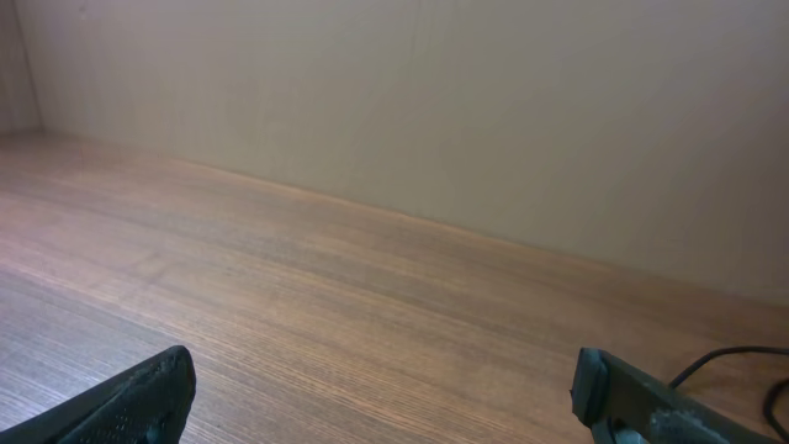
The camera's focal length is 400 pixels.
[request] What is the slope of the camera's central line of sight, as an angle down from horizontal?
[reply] 25 degrees
